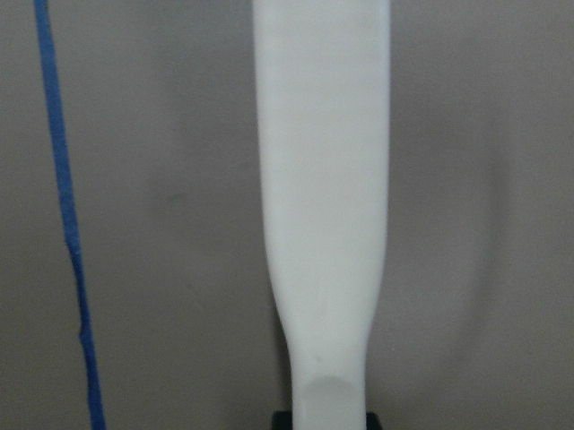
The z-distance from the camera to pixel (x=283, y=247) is twelve centimetres.
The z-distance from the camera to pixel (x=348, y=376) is thirteen centimetres.
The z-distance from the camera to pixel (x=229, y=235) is twenty-six centimetres.
